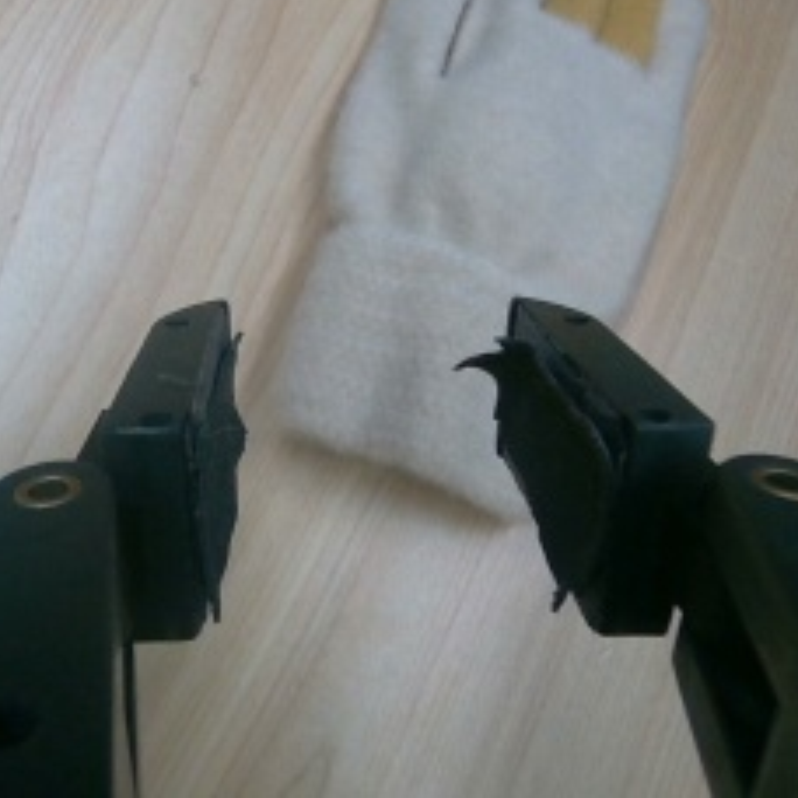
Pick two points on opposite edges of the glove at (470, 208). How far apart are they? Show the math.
True size ~ 8.6 cm
Endpoints: (329, 159), (640, 267)
Size in the image = sqrt((640 - 329)**2 + (267 - 159)**2) = 329 px
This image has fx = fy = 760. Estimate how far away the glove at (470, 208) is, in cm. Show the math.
Depth = focal length * true size / size in the image = 760 * 8.6 / 329 = 19.9 cm
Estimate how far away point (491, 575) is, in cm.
18.3
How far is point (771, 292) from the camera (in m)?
0.221
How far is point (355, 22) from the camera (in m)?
0.224
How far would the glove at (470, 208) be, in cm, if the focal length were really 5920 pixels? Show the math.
Depth = focal length * true size / size in the image = 5920 * 8.6 / 329 = 154.7 cm
